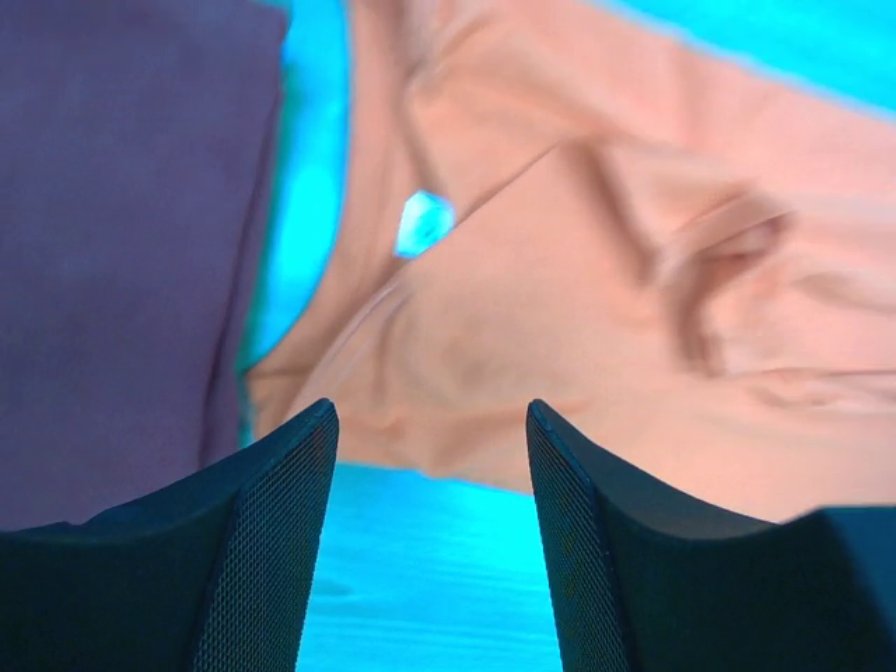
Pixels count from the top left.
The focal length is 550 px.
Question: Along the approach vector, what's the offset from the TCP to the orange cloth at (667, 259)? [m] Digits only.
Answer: 0.115

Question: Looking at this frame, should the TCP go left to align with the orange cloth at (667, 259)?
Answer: No

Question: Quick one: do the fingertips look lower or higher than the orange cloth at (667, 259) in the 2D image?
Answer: Lower

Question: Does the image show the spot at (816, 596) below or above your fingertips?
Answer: Below

